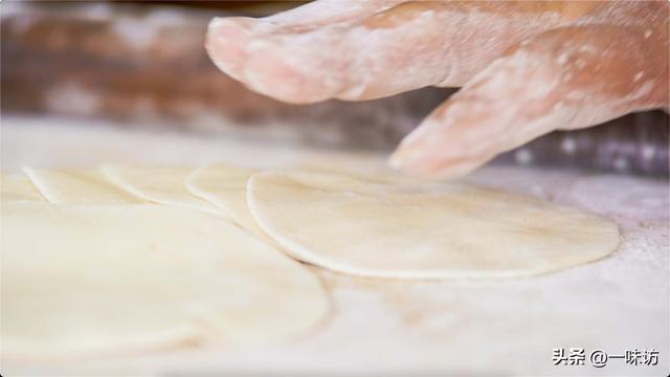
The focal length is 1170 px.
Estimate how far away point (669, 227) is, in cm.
30.3
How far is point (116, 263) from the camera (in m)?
0.254
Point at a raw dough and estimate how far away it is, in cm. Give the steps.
Position in the image: (421, 228)
Opposite edges: (251, 209), (616, 247)
Apparent size = sqrt((616 - 251)^2 + (247 - 209)^2) = 367 px
Physical size ≈ 8.8 cm
Distance = focal length * physical size / apparent size = 1170 * 8.8 / 367 = 28.1 cm
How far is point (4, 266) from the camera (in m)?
0.251
